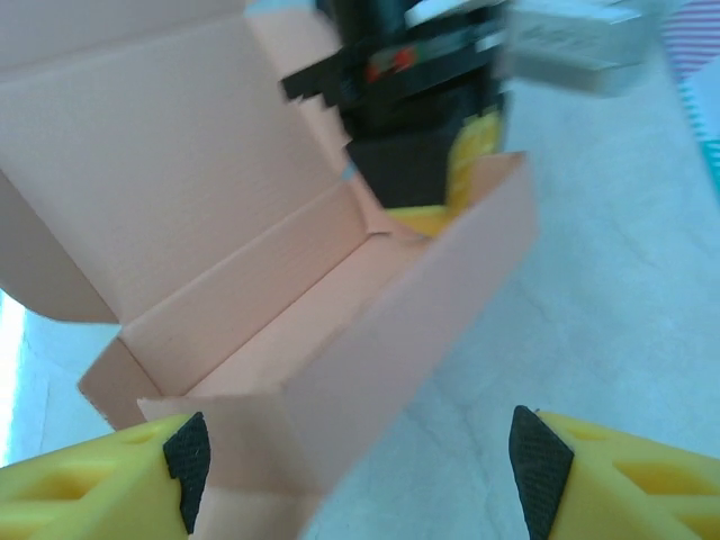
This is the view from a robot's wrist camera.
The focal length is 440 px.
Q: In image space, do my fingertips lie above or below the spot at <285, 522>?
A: above
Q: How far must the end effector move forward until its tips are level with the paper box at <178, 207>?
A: 11.8 centimetres
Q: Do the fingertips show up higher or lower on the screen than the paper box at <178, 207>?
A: lower
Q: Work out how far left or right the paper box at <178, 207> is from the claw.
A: 8.0 centimetres left
